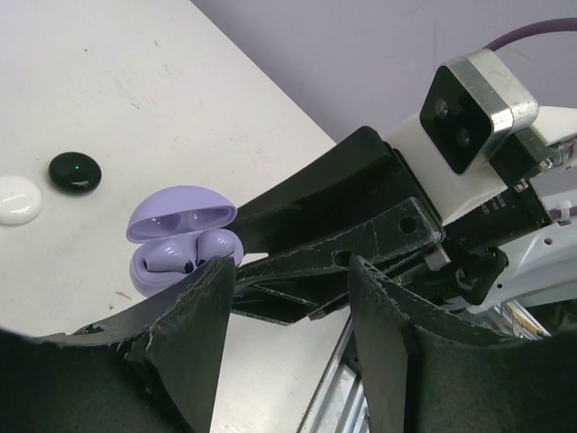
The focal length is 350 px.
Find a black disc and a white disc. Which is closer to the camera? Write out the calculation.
Black disc: at (76, 171), depth ~ 36.7 cm
White disc: at (18, 198), depth ~ 32.6 cm
Compare the depths: 32.6 < 36.7
Closer: white disc
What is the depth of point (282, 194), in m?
0.179
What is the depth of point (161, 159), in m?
0.457
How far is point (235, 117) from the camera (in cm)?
57.5
